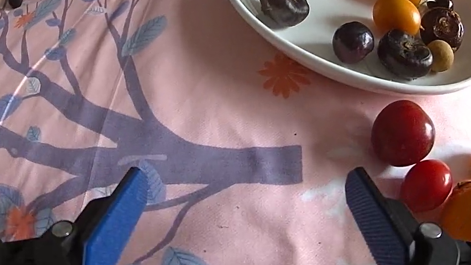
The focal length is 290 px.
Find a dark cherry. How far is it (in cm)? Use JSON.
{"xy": [352, 38], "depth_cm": 18.3}
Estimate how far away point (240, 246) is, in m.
0.133
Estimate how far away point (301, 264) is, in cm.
12.7
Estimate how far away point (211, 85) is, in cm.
19.1
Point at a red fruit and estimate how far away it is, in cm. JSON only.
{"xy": [402, 135], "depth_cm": 14.0}
